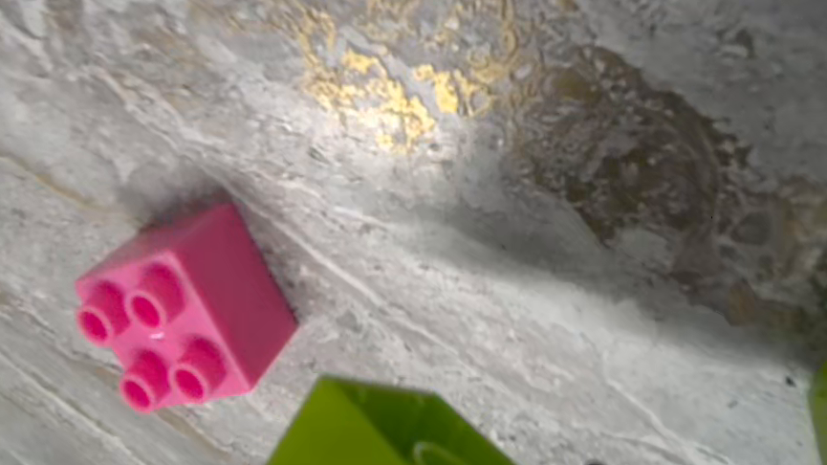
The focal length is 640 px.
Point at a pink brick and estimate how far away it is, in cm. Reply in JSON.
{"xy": [186, 308], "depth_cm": 12.3}
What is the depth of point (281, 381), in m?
0.15
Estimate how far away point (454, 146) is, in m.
0.11
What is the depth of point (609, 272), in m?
0.11
